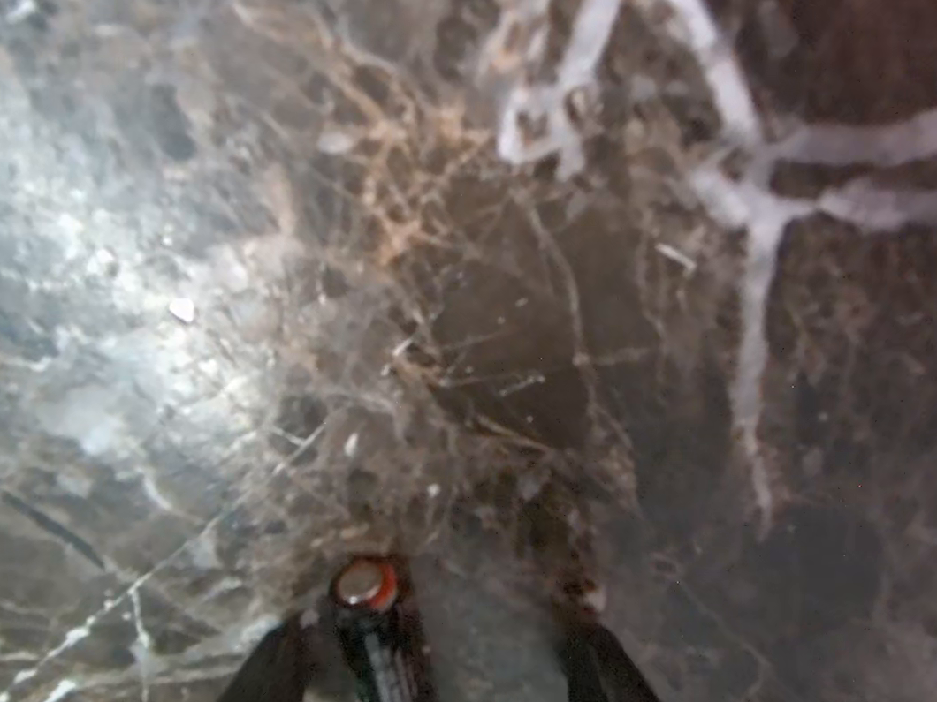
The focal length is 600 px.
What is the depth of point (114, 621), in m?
0.09
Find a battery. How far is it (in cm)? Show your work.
Location: (377, 625)
Edges: (357, 699), (430, 680)
Size in pixels = √((430 - 357)² + (699 - 680)²) = 75 px
Actual size ≈ 1.2 cm
Depth = focal length · actual size / size in pixels = 600 · 1.2 / 75 = 9.6 cm
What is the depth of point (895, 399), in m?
0.08
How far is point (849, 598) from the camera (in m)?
0.09
